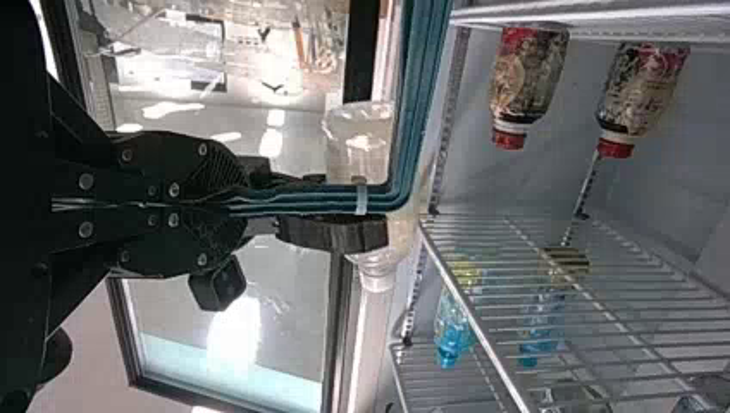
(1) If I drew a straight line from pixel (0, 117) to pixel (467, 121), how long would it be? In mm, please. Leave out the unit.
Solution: 648
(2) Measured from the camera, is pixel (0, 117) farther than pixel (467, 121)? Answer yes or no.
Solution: No
